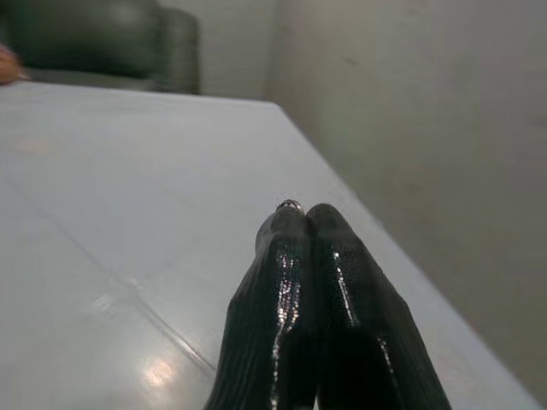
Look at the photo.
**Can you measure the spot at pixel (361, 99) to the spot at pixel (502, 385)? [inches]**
Close to 30.2 in.

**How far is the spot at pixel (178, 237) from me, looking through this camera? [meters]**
I'd say 0.280 m.

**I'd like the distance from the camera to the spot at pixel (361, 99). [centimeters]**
Roughly 86.8 cm from the viewpoint.

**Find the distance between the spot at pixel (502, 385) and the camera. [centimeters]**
Maybe 19.3 cm.

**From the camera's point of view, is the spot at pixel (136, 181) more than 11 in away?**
yes

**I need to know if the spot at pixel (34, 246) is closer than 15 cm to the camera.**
no

